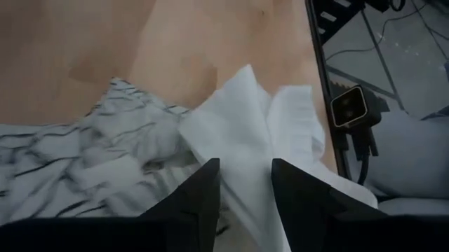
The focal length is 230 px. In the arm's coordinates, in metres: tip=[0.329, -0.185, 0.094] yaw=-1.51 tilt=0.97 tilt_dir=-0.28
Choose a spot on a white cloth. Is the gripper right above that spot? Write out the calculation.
White cloth: at (247, 129)
Going straight down, the gripper lands at: (241, 171)
Error right in the picture ≈ 0.001 m
Error up in the picture ≈ 0.024 m
Picture right, in the arm's axes = (cos(yaw), sin(yaw)) = (cos(-1.51), sin(-1.51)) = (0.061, -0.998)
Picture up, in the arm's axes = (-sin(yaw), cos(yaw)) = (0.998, 0.061)
Move = error right · picture right + error up · picture up = 0.001 · (0.061, -0.998) + 0.024 · (0.998, 0.061) = (0.024, 0.000) m
Target = tip + move = (0.329, -0.185) + (0.024, 0.000) = (0.353, -0.185) m
Length of the move = √(0.024² + 0.000²) = 0.024 m
Lined up (within 0.02 m)? 0.024 ≥ 0.02, so no
